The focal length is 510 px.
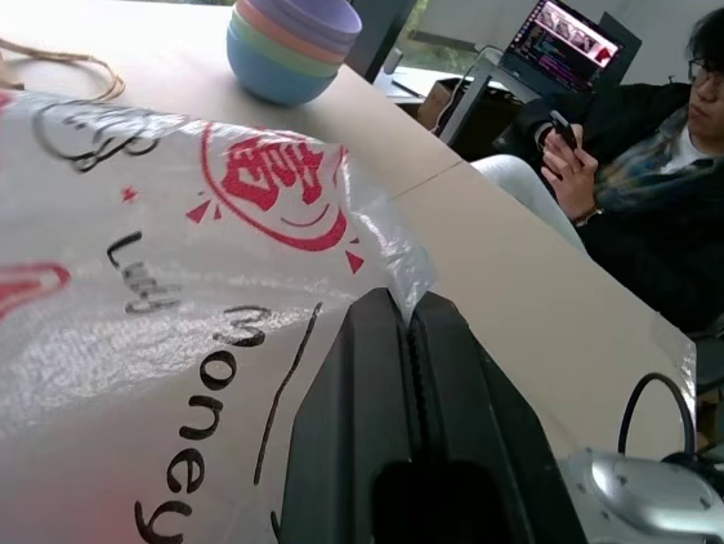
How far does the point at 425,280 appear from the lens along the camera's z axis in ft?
0.321

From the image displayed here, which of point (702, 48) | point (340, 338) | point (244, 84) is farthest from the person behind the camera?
point (702, 48)

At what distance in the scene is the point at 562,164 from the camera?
38.72 inches

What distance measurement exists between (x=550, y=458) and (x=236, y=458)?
5.7 centimetres

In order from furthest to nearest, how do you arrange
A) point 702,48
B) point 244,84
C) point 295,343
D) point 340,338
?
point 702,48, point 244,84, point 295,343, point 340,338

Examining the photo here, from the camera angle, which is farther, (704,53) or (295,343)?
(704,53)

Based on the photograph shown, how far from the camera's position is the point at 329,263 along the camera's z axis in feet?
0.401

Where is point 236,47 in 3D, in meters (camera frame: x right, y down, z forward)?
(-0.126, -0.226, 0.503)

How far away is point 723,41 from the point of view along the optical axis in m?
0.878

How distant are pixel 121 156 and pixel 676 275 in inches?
42.99

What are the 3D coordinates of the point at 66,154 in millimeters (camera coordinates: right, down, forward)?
(-78, -31, 130)

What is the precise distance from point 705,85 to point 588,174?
0.242m

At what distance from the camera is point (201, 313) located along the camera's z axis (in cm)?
11.6

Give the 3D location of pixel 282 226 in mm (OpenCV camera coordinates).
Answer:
(-20, -12, 130)

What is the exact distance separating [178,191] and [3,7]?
45.7 centimetres

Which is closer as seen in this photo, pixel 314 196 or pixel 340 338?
pixel 340 338

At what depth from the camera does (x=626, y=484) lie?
0.787 ft

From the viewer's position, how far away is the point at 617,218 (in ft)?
3.578

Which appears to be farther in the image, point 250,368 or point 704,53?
point 704,53

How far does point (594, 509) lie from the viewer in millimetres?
233

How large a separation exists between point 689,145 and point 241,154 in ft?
3.799

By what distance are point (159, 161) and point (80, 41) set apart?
1.357 feet

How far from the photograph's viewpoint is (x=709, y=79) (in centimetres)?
90.9
